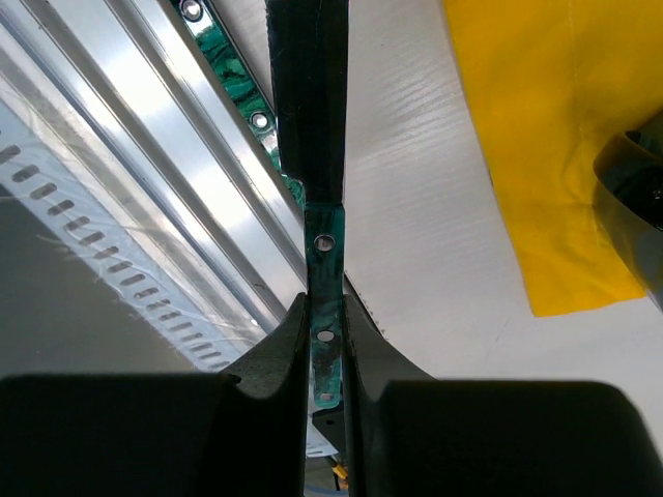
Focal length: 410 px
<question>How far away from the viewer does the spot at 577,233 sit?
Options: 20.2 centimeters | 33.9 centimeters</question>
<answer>20.2 centimeters</answer>
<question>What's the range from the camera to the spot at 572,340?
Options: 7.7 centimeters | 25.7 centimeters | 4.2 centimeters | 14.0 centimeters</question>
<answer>25.7 centimeters</answer>
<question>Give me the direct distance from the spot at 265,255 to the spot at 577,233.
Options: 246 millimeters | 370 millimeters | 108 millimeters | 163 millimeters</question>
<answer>163 millimeters</answer>
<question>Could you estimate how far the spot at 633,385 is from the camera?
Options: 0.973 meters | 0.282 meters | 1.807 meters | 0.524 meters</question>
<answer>0.282 meters</answer>
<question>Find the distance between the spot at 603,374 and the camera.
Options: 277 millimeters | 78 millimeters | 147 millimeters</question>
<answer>277 millimeters</answer>
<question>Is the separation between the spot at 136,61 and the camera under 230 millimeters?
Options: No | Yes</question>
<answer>Yes</answer>
